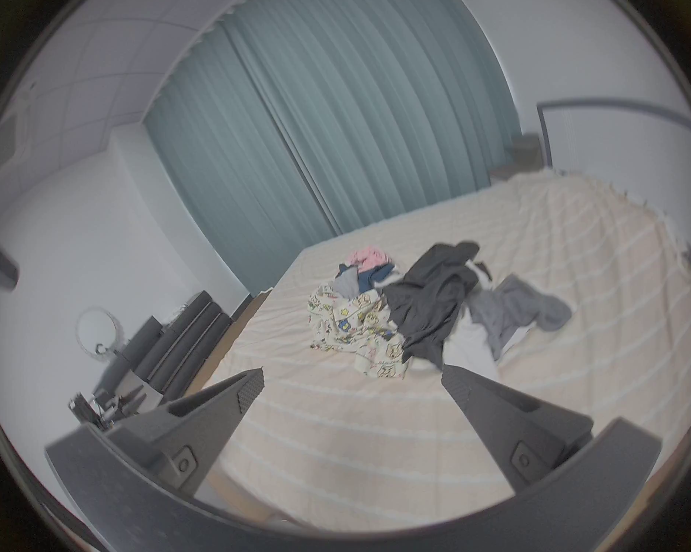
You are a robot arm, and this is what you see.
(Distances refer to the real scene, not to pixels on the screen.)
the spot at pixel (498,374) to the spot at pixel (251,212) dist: 210.7 cm
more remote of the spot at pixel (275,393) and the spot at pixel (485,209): the spot at pixel (485,209)
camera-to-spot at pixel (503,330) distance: 30.9 cm
